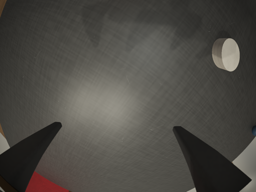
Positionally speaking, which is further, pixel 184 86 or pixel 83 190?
pixel 83 190

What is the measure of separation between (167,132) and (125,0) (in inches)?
9.15

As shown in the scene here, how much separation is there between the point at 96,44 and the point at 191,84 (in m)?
0.157

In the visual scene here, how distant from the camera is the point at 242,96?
15.6cm

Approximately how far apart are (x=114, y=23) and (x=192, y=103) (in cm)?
17.7

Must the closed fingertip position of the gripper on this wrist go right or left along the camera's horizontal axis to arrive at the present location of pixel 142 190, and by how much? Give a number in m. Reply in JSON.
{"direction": "right", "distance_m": 0.072}

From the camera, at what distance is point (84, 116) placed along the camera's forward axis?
180 millimetres

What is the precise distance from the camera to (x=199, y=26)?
0.373 ft

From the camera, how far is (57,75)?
0.494ft

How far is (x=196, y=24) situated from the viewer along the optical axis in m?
0.113

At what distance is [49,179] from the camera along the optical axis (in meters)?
0.403

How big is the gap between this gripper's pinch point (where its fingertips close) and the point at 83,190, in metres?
0.650

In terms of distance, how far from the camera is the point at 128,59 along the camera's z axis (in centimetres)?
14.1

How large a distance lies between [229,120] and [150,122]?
0.223 m

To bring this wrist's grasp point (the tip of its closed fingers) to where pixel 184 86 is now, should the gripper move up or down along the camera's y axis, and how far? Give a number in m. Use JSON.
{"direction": "up", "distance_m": 0.039}

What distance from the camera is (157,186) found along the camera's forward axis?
32.4 centimetres

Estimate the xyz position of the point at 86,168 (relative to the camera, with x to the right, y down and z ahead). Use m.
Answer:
(-0.130, 0.222, 0.262)

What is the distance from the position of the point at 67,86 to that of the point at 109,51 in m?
0.090

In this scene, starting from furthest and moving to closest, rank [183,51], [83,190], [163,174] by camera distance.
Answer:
[83,190], [163,174], [183,51]

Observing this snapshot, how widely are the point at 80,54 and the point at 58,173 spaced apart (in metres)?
0.523

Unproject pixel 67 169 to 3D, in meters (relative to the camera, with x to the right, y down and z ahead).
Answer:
(-0.220, 0.265, 0.283)

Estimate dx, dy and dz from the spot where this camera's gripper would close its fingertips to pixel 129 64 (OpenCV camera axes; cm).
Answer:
(1.3, -6.7, 6.9)

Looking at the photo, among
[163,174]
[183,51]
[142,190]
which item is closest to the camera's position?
[183,51]

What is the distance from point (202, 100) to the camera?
6.39 inches

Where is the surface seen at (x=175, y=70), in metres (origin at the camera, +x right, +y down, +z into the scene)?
(0.069, -0.038, 0.144)

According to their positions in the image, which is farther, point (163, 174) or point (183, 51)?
point (163, 174)

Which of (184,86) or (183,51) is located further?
(184,86)
